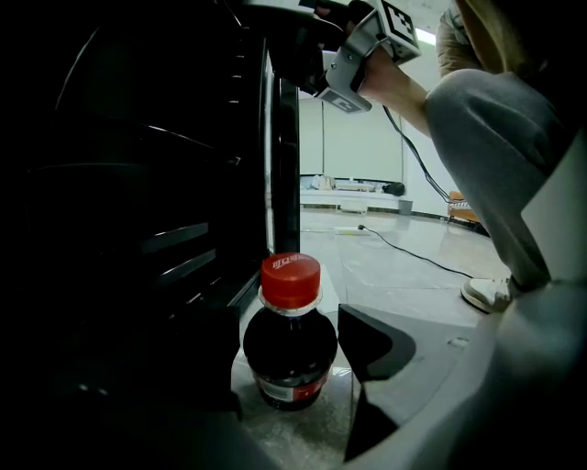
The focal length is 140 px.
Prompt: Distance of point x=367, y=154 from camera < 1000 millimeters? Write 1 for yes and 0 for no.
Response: 0

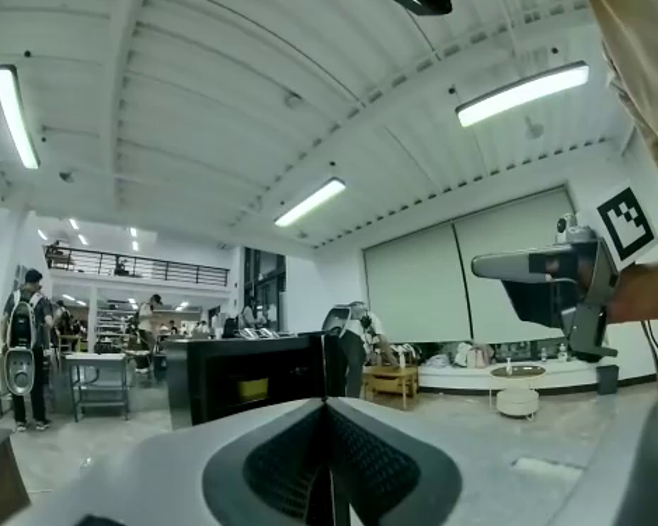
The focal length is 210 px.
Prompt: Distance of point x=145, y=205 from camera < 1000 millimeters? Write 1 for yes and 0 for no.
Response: 0

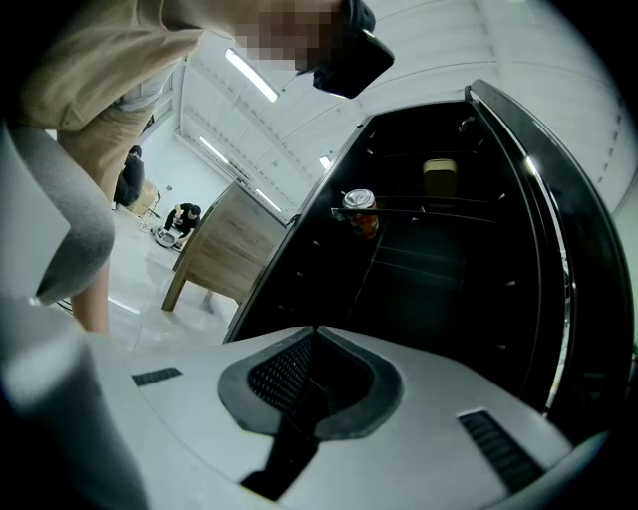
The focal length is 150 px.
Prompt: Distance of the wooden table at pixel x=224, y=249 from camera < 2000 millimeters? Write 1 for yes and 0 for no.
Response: 1

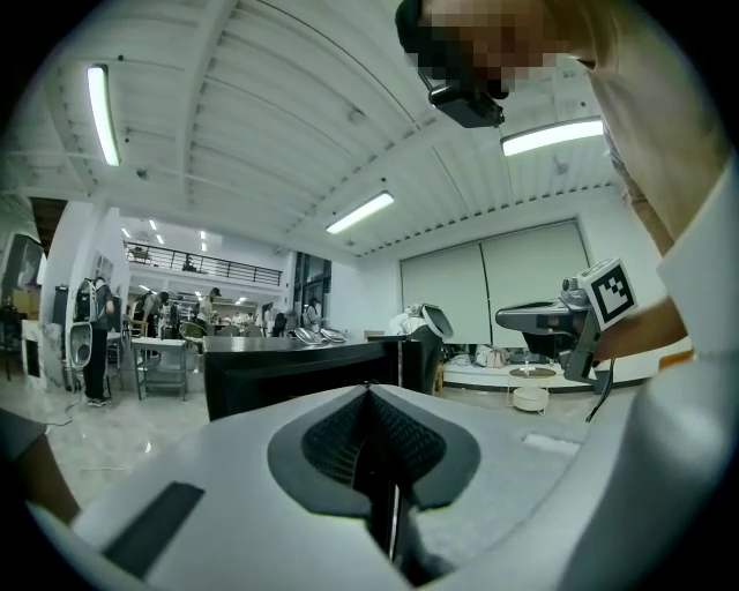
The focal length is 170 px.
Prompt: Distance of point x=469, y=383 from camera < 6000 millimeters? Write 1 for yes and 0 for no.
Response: 1

